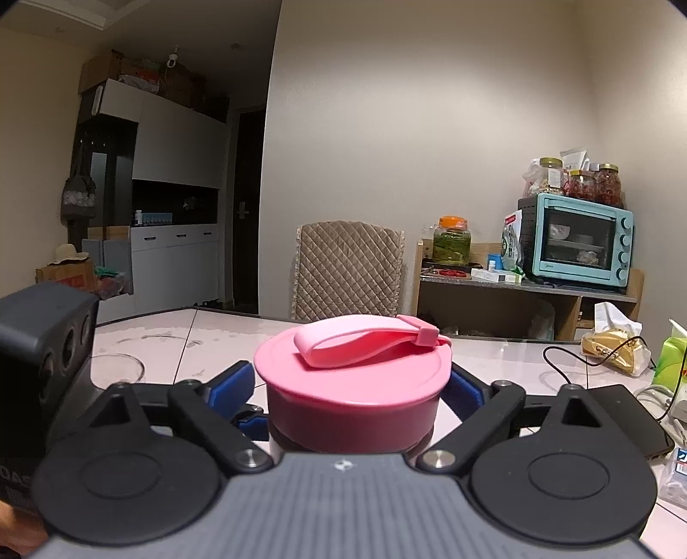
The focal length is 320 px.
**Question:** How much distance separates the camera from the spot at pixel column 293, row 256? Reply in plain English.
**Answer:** The depth is 143.6 cm.

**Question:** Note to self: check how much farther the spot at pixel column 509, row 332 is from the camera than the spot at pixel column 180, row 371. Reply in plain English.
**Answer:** Roughly 80.1 cm.

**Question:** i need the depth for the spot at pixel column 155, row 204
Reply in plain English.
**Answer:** Roughly 229.3 cm from the viewpoint.

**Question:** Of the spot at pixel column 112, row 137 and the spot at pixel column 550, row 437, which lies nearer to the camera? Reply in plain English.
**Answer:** The spot at pixel column 550, row 437 is closest.

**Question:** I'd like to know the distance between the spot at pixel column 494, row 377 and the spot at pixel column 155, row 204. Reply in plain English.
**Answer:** Just about 274.2 cm.

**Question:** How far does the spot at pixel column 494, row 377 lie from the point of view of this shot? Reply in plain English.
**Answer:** Somewhere near 41.5 cm.

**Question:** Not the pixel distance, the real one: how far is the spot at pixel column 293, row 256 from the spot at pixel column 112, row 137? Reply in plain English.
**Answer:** Close to 183.7 cm.

